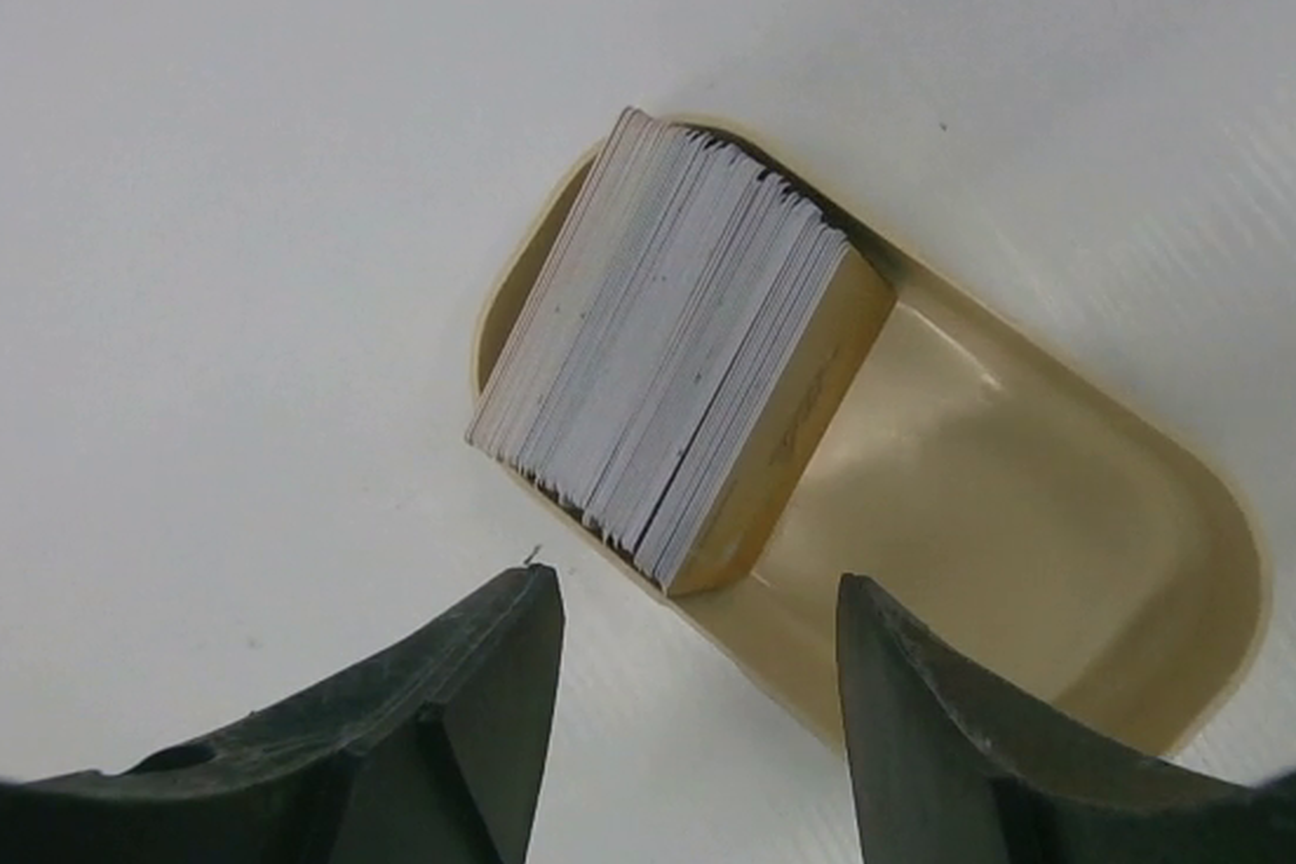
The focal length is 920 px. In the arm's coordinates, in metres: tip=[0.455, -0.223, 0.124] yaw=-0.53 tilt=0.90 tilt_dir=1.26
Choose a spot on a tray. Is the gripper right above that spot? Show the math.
Tray: pixel (1067, 522)
Spot straight below the gripper: (815, 534)
Gap right in the image ≈ 0.065 m
Gap up in the image ≈ 0.004 m
Image right, in the arm's axes = (cos(yaw), sin(yaw)) = (cos(-0.53), sin(-0.53)) = (0.863, -0.506)
Image up, in the arm's axes = (-sin(yaw), cos(yaw)) = (0.506, 0.863)
Move = gap right * image right + gap up * image up = 0.065 * (0.863, -0.506) + 0.004 * (0.506, 0.863) = (0.058, -0.029) m
New position = tip + move = (0.455, -0.223) + (0.058, -0.029) = (0.513, -0.252) m
Distance to move = sqrt(0.058^2 + (-0.029)^2) = 0.065 m
Lined up (within 0.02 m)? 0.065 >= 0.02, so no
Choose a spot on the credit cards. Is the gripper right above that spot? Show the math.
Credit cards: pixel (667, 346)
Spot straight below the gripper: (815, 534)
Gap right in the image ≈ -0.022 m
Gap up in the image ≈ 0.045 m
Image right, in the arm's axes = (cos(yaw), sin(yaw)) = (cos(-0.53), sin(-0.53)) = (0.863, -0.506)
Image up, in the arm's axes = (-sin(yaw), cos(yaw)) = (0.506, 0.863)
Move = gap right * image right + gap up * image up = -0.022 * (0.863, -0.506) + 0.045 * (0.506, 0.863) = (0.004, 0.050) m
New position = tip + move = (0.455, -0.223) + (0.004, 0.050) = (0.459, -0.173) m
Distance to move = sqrt(0.004^2 + 0.050^2) = 0.050 m
Lined up (within 0.02 m)? 0.050 >= 0.02, so no
